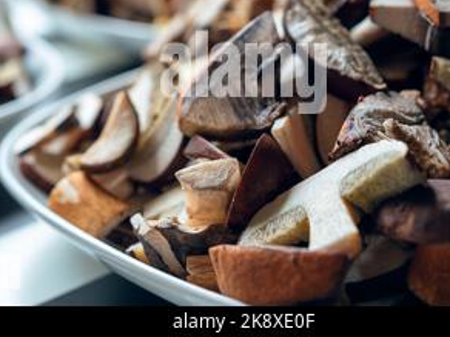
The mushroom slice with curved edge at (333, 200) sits 17 inches from the camera.
